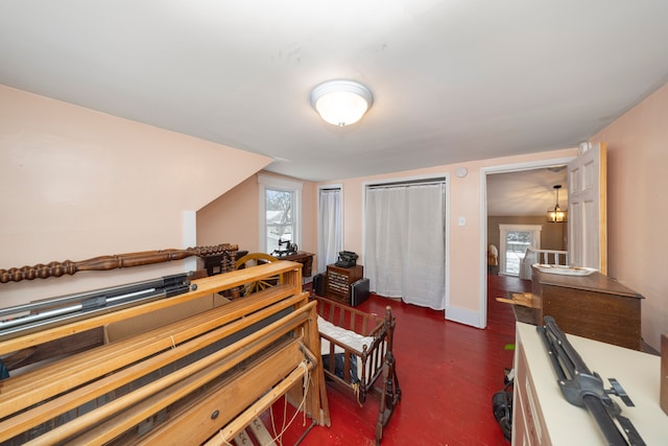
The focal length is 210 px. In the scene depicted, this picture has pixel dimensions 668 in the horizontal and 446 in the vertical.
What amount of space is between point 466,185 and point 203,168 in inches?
117

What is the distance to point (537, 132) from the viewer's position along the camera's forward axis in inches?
69.0

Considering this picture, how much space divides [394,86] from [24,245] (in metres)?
2.27

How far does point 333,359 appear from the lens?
4.98 ft

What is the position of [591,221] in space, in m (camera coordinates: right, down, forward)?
(1.91, -0.01, 1.59)

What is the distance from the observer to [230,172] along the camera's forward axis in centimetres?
210

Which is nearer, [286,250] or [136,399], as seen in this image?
[136,399]

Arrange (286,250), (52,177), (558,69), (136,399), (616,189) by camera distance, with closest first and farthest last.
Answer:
(136,399), (558,69), (52,177), (616,189), (286,250)

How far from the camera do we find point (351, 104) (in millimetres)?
1194

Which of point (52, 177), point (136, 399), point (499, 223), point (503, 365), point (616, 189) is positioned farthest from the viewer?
point (499, 223)

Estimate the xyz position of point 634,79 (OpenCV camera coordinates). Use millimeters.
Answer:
(1548, -738, 1104)

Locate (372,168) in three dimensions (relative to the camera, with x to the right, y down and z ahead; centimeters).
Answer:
(54, -78, 306)

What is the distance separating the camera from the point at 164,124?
162cm

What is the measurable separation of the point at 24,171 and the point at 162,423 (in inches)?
62.5

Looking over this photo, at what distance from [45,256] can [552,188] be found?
7023mm

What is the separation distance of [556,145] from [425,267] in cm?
198

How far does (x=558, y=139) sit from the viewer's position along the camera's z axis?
1.91 meters

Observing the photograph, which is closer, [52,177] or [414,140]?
[52,177]

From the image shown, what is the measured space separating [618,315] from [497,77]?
48.3 inches

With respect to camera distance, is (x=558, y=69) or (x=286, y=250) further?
(x=286, y=250)

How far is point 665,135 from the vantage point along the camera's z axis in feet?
3.75

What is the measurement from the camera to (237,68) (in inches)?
40.2

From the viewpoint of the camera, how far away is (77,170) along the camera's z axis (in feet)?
4.47
